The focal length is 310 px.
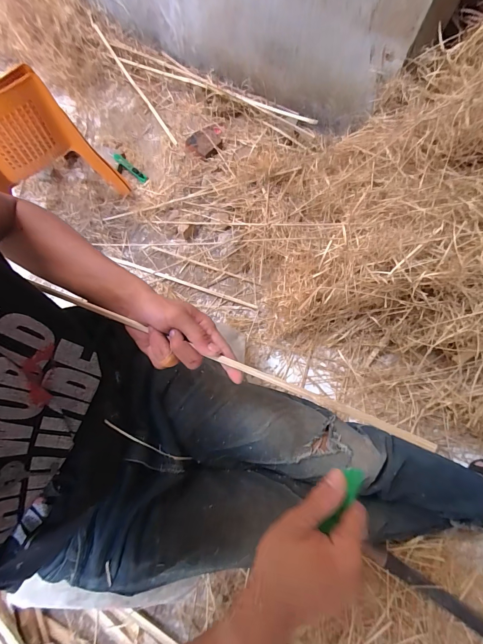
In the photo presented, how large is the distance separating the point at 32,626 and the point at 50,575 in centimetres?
41.2

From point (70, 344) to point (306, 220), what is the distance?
782mm

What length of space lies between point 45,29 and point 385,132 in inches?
50.89

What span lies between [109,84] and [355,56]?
0.933m

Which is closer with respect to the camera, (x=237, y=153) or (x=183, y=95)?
(x=237, y=153)

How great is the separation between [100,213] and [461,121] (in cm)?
102.1

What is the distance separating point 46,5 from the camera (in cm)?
114.3

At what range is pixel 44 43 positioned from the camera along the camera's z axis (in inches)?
46.69

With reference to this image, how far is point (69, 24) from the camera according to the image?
1196 mm

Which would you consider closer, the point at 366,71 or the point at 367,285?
the point at 367,285

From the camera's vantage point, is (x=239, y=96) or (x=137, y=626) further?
(x=239, y=96)

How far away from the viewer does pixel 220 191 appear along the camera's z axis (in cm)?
103.4

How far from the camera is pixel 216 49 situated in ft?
3.839

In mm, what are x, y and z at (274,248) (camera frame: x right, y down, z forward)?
(98, -223, 942)

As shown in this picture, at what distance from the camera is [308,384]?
86.3cm

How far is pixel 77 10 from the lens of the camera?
4.124ft

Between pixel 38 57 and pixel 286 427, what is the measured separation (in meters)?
1.631

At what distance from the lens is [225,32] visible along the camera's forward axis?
111.4 centimetres

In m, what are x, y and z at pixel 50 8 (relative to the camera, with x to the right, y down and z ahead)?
(-0.700, -1.149, 1.144)

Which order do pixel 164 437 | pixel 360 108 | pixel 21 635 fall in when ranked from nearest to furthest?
pixel 164 437
pixel 21 635
pixel 360 108

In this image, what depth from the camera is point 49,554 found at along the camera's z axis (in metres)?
0.404

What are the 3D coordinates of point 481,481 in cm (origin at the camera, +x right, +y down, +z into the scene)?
(48.9, 32.6, 63.7)

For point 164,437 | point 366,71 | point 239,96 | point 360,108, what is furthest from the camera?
point 239,96
